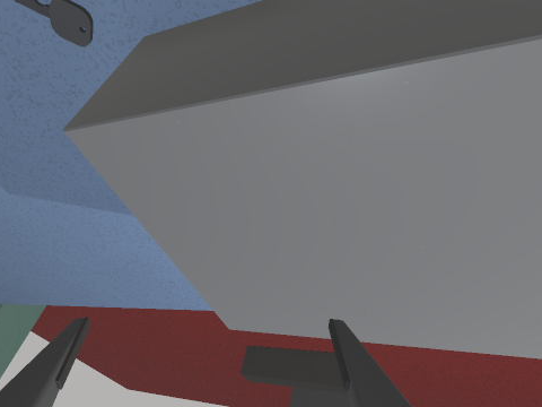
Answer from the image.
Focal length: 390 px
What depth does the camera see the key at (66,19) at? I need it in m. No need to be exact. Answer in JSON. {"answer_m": 0.22}
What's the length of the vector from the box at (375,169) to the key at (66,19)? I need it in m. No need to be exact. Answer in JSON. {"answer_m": 0.20}
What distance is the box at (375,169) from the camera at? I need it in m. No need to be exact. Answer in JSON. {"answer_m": 0.15}
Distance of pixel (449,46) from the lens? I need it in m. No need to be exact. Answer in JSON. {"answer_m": 0.11}
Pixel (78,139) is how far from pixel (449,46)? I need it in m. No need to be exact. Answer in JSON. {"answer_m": 0.15}
